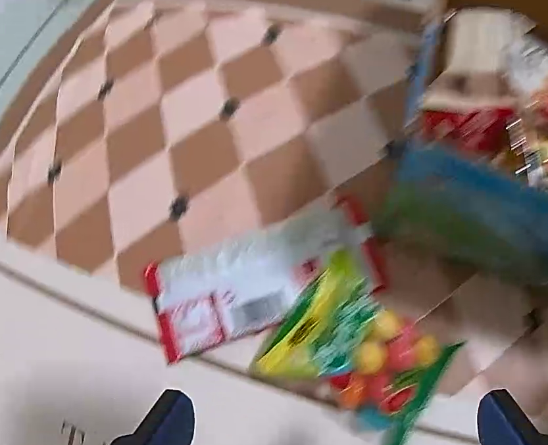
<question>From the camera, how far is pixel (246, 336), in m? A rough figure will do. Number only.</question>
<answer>0.22</answer>
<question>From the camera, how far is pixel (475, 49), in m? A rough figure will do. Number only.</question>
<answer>0.24</answer>
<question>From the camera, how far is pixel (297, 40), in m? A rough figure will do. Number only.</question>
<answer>0.31</answer>
